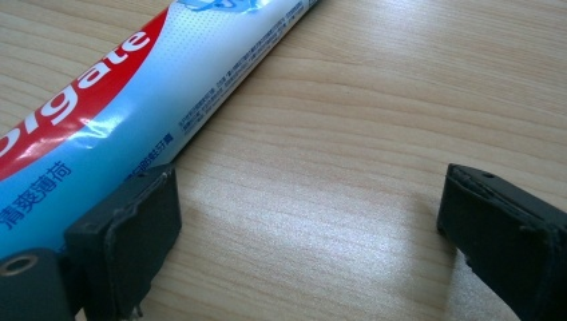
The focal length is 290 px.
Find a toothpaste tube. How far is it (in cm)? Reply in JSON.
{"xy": [111, 130], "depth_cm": 8.3}
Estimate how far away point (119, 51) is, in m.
0.10
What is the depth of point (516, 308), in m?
0.06
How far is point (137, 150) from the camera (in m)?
0.09
